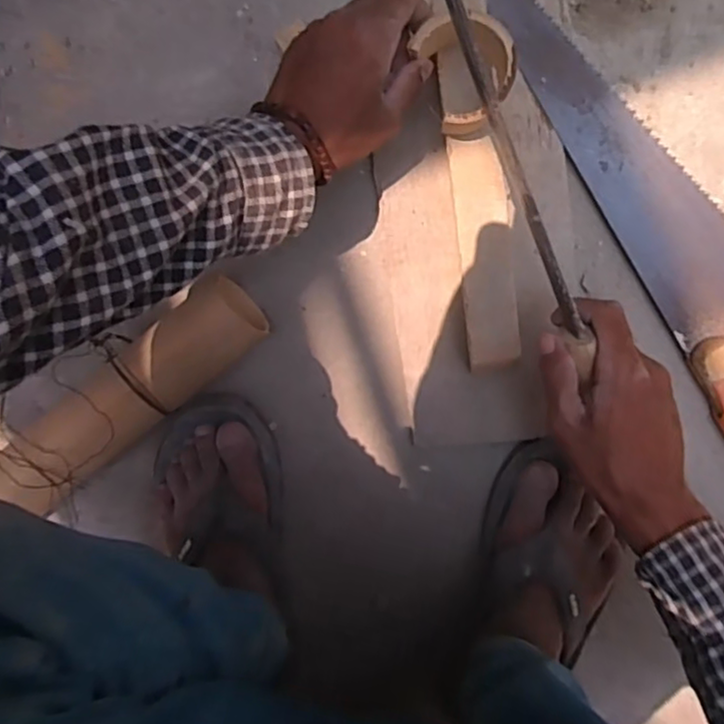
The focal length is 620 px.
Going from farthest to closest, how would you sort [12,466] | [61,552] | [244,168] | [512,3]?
[12,466] → [512,3] → [244,168] → [61,552]

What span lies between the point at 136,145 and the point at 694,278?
42.8 cm

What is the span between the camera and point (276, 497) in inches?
22.60

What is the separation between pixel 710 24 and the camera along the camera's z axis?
1.500ft

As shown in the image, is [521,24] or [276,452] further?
[276,452]

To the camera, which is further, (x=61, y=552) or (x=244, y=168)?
(x=244, y=168)

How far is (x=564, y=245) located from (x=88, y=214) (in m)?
0.377

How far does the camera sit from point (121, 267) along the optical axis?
0.268 m

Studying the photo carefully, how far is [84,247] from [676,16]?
47.4cm

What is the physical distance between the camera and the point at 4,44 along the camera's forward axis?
0.524m

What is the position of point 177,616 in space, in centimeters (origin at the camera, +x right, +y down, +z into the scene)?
(-10.5, 14.2, 37.3)

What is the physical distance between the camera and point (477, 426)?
1.754 ft

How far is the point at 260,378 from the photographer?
1.820ft

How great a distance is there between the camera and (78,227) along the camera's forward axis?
0.787 feet

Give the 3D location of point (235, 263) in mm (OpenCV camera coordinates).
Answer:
(-109, -86, 529)

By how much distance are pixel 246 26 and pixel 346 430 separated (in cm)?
35.9

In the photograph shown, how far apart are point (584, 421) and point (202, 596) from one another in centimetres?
26.9

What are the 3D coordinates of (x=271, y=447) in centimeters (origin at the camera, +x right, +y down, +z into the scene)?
(-8.0, 7.2, 56.5)

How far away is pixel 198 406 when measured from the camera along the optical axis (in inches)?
21.67

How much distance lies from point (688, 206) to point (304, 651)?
49.6 centimetres

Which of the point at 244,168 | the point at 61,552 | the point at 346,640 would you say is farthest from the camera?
the point at 346,640

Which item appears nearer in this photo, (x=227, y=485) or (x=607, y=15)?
(x=607, y=15)

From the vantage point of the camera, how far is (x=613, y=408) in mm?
387
